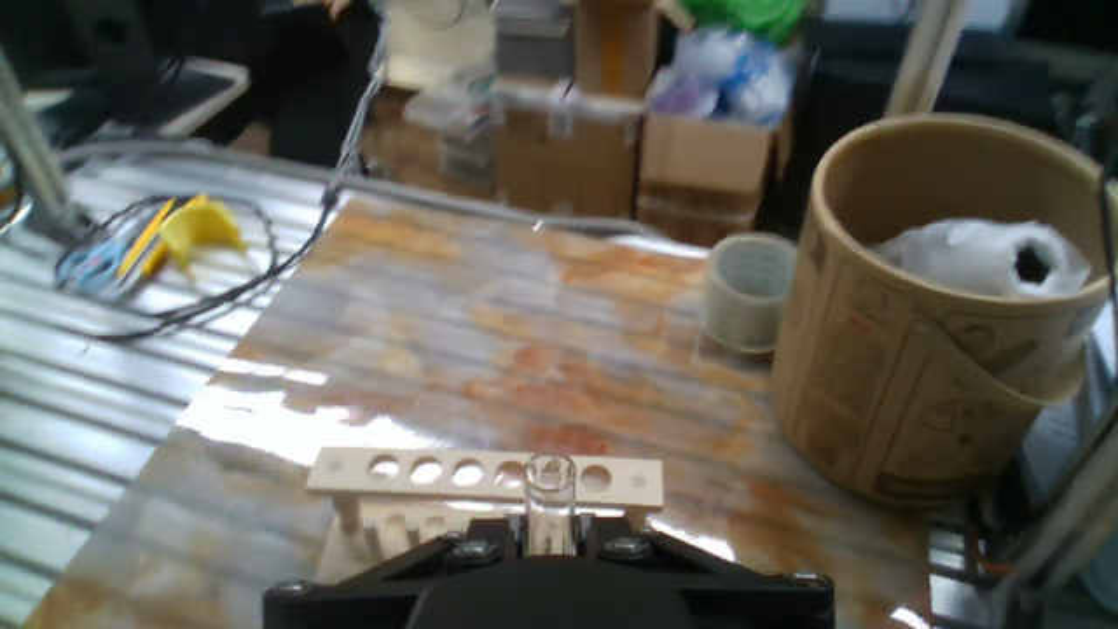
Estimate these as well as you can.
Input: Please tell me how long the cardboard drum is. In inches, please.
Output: 11.5 inches
